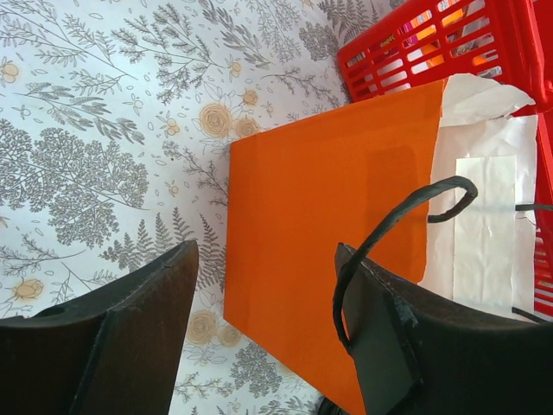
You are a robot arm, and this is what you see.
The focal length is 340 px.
Query: How far away from the viewer does the spot at (352, 175) sit?
Result: 225 mm.
Query: How far is the spot at (286, 107) from where the picture was taken?
Result: 439 mm.
Query: I need to know: is the spot at (171, 318) over 64 mm from the camera?
Result: Yep.
Query: Determine the additional camera distance of the spot at (149, 158) over the spot at (489, 305).
Result: 93 mm.
Query: Does the camera see the spot at (321, 56) from a shorter distance than the spot at (289, 290)?
Result: Nope.
